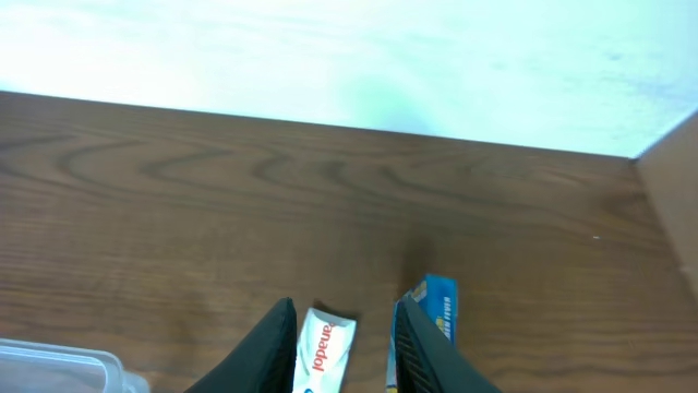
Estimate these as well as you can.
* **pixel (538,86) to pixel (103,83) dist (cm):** 56
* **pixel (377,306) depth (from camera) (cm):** 39
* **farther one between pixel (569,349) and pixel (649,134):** pixel (649,134)
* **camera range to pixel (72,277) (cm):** 37
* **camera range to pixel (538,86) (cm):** 44
